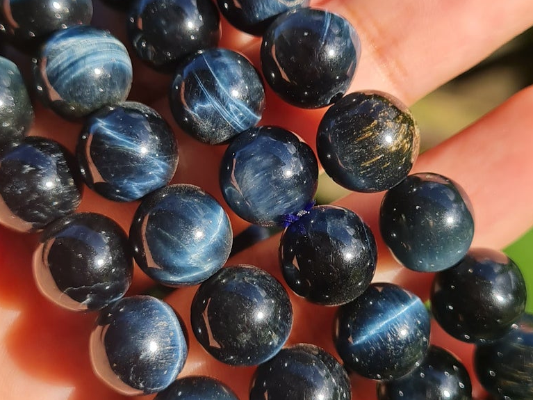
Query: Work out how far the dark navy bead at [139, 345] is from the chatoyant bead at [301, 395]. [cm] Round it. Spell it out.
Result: two centimetres
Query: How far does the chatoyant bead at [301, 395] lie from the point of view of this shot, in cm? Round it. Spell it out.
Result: sixteen centimetres
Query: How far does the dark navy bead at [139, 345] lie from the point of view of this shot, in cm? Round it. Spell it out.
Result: sixteen centimetres
